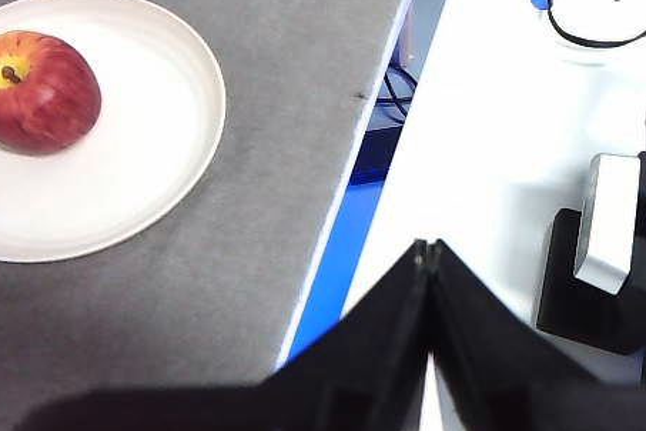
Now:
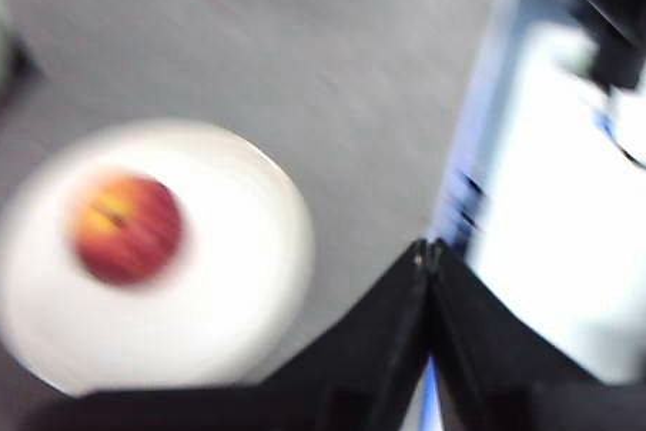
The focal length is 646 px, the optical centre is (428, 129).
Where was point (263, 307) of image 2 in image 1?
[183, 174]
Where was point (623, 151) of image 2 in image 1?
[557, 27]
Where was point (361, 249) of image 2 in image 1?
[288, 120]
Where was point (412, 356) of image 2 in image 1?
on the gripper
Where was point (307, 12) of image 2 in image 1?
out of view
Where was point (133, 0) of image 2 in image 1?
out of view
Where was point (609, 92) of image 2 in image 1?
out of view
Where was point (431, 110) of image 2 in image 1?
out of view
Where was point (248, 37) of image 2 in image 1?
out of view
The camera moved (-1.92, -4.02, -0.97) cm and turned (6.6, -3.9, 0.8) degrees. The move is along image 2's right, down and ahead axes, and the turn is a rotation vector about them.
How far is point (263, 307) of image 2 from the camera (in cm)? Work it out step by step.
In image 1: (183, 174)
Lens distortion: small
Without the rotation = (183, 174) rotated by (-6.6, 3.9, -0.8) degrees = (230, 251)
Shift in y = 251 - 307 = -56 px
Pixels from centre = 251 - 129 = 122 px
Depth = (focal length * move down - pixels from centre * move ahead) / shift = (646 * (-4.02) - 122 * (-0.97)) / (-56) = (-2596.92 - (-118.34)) / (-56) = -2478.58 / (-56) = 44.3 cm
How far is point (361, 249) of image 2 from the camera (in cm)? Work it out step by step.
In image 1: (288, 120)
Lens distortion: small
Without the rotation = (288, 120) rotated by (-6.6, 3.9, -0.8) degrees = (333, 196)
Shift in y = 196 - 249 = -53 px
Pixels from centre = 196 - 129 = 67 px
Depth = (focal length * move down - pixels from centre * move ahead) / shift = (646 * (-4.02) - 67 * (-0.97)) / (-53) = (-2596.92 - (-64.99)) / (-53) = -2531.93 / (-53) = 47.8 cm
